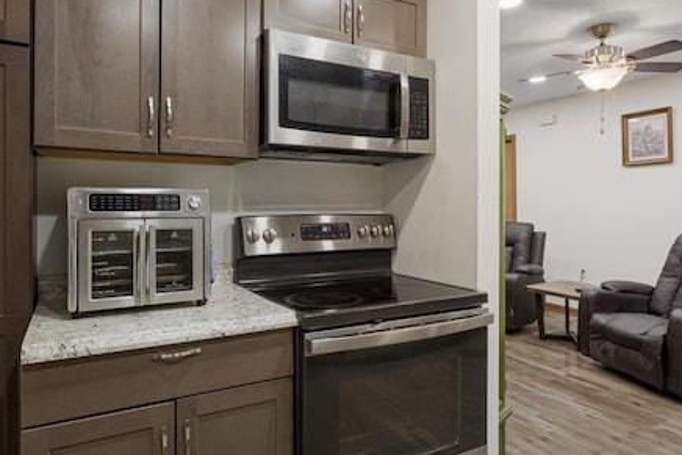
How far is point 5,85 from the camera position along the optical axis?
1357mm

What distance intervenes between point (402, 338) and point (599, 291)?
301 cm

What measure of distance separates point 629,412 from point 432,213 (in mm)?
2038

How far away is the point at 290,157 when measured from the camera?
212 centimetres

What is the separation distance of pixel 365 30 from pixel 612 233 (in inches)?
169

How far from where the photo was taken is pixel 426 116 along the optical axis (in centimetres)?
205

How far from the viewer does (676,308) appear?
3.53 meters

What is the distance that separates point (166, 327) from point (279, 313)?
1.12 ft

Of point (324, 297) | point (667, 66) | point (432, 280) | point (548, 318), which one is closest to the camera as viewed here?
point (324, 297)

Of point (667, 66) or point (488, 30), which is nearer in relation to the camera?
point (488, 30)

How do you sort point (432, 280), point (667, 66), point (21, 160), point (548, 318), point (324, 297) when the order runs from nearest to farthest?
1. point (21, 160)
2. point (324, 297)
3. point (432, 280)
4. point (667, 66)
5. point (548, 318)

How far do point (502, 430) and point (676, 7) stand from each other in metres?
2.89

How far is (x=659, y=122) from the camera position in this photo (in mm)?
4753

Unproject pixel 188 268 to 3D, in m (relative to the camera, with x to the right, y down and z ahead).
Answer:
(-0.51, 0.14, 1.58)

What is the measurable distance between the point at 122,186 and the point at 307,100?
790 millimetres

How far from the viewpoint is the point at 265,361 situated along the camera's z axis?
143cm

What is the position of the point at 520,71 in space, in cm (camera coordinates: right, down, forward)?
(170, -149, 459)

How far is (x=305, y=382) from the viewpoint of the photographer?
4.76 ft

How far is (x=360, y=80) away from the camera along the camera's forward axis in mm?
1921

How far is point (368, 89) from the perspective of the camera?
6.39ft

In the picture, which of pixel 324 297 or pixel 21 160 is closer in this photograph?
pixel 21 160

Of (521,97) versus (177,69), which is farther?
(521,97)

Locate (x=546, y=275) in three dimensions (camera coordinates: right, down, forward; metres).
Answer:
(2.52, 0.60, 5.93)
